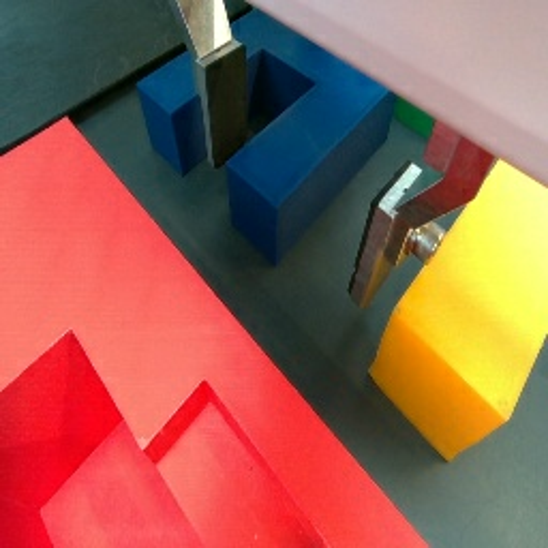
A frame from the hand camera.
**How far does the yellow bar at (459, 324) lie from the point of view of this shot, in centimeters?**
approx. 10.2 cm

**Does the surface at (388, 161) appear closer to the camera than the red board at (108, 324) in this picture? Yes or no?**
no

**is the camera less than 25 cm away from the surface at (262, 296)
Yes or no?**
yes

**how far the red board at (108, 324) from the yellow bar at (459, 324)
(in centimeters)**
approx. 10.0 cm

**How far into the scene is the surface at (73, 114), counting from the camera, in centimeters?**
approx. 21.3 cm

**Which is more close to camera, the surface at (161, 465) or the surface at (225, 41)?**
the surface at (161, 465)

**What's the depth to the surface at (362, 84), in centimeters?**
approx. 17.3 cm

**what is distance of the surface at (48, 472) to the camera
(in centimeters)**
approx. 10.1 cm

